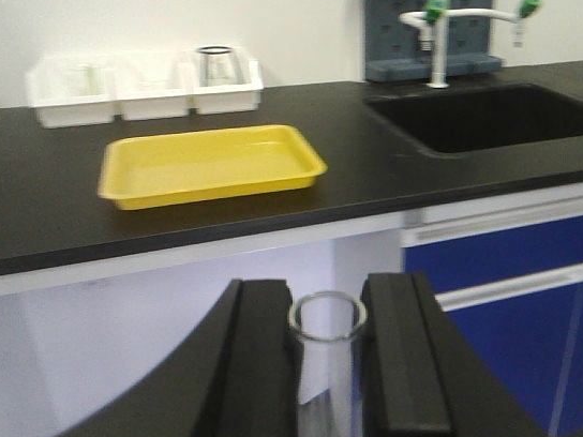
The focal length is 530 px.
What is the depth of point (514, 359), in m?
1.080
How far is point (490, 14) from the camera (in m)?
1.378
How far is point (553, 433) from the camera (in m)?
1.221
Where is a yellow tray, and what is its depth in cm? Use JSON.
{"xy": [190, 167], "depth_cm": 93.9}
